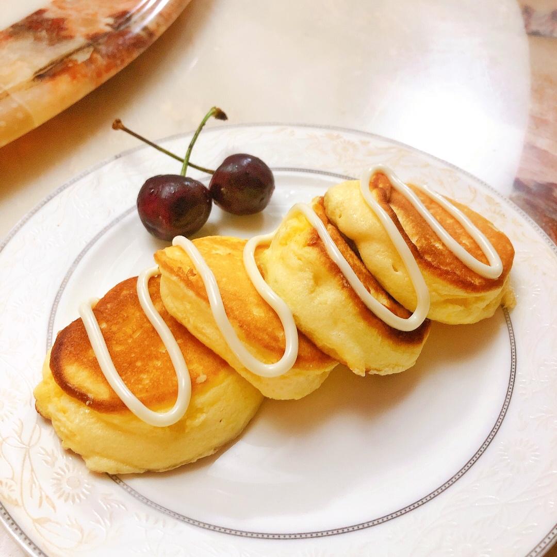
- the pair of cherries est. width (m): 0.055
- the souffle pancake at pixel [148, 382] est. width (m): 0.066
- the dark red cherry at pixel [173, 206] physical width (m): 0.025
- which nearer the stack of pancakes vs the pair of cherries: stack of pancakes
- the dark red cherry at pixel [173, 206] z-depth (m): 0.290
